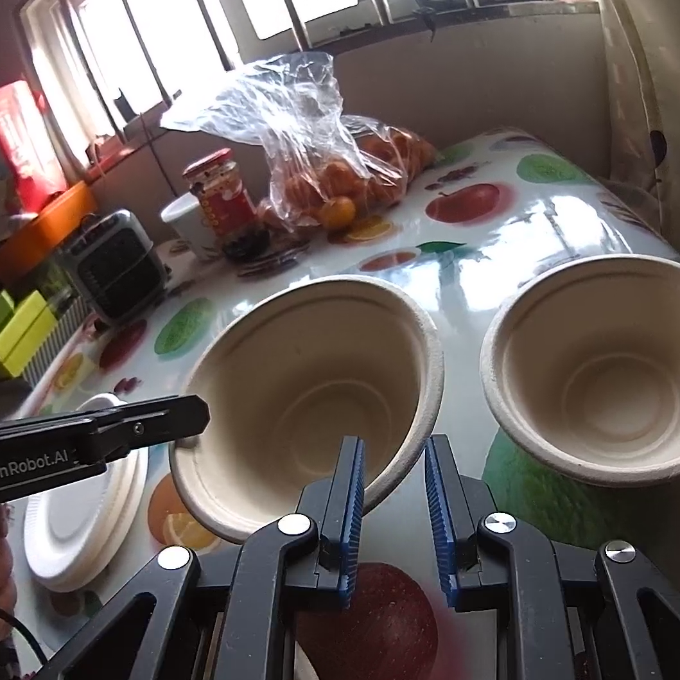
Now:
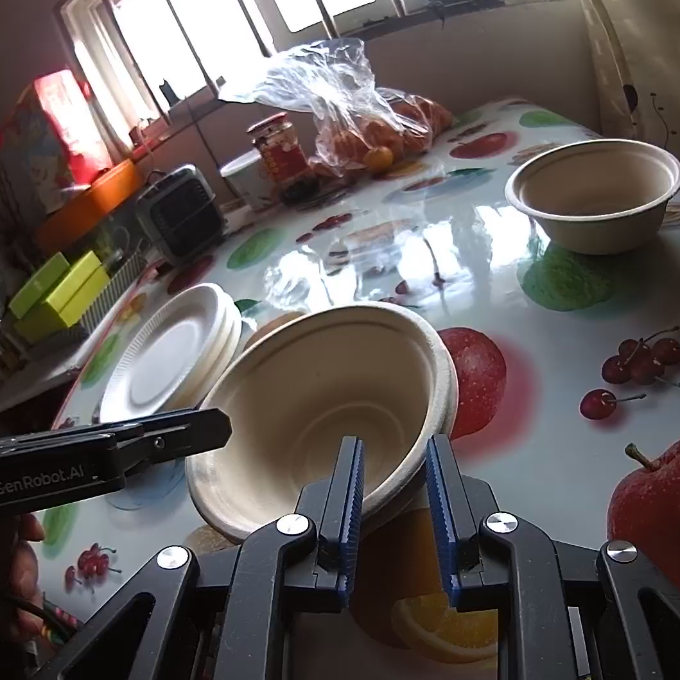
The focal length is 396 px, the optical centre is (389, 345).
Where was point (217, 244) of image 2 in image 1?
[155, 304]
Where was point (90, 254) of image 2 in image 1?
[35, 294]
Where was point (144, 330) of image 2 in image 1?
hidden
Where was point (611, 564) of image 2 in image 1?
on the gripper
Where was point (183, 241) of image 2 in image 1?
[116, 302]
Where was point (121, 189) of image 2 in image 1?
[69, 219]
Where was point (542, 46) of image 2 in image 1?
[549, 67]
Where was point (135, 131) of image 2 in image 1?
[91, 148]
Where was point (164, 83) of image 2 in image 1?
[120, 95]
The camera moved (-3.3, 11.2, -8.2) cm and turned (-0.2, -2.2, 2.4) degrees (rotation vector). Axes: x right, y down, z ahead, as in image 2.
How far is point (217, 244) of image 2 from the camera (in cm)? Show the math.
Same point in image 1: (155, 304)
Lens distortion: too large to triangulate
Depth ≈ 56.1 cm
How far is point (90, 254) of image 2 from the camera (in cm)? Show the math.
Same point in image 1: (35, 294)
Lens distortion: too large to triangulate
Depth ≈ 59.9 cm
